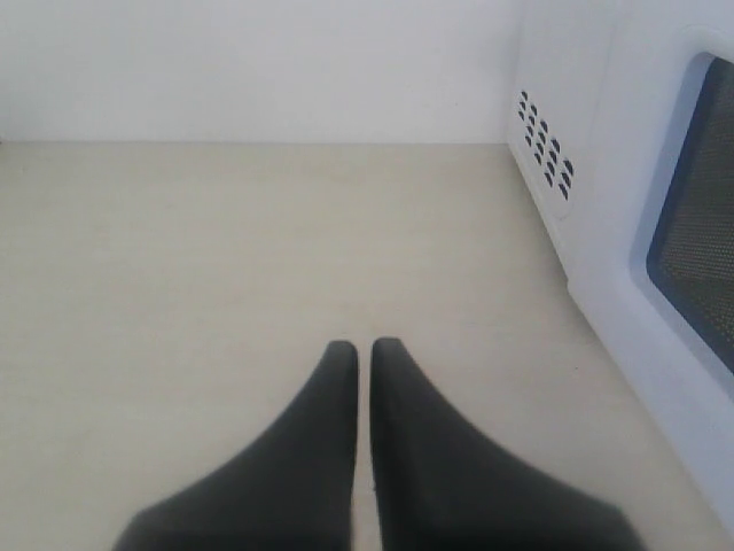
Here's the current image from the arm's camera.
Operator: Compute the depth of point (287, 261) in camera coordinates. Round it. Write numbers in words.
Robot: Forty-eight centimetres.
Operator: Ranking point (700, 246) and point (82, 355) by distance from the camera, which comes out farther?
Robot: Point (82, 355).
Operator: What's the z-distance of point (28, 287) from the camera? Round it. Write numbers in words.
Robot: Forty-five centimetres.
Operator: Between point (459, 371) and point (349, 41), which is at greater depth?
Robot: Point (349, 41).
Operator: 100 centimetres — is point (87, 282) closer than that to the camera? (yes/no)
Robot: Yes.
